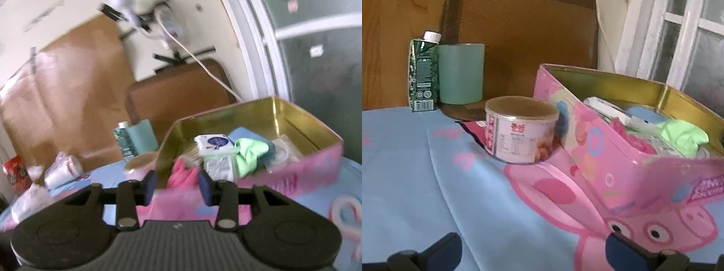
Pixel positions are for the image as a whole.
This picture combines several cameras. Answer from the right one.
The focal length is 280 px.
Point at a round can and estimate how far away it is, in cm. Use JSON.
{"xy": [520, 130], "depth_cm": 28.5}
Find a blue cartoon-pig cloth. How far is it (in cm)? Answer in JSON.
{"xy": [388, 184], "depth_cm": 23.8}
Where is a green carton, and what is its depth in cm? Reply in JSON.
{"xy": [424, 75], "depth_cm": 39.6}
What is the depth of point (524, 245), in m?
0.204
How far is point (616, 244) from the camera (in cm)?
12.5
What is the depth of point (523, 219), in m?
0.226
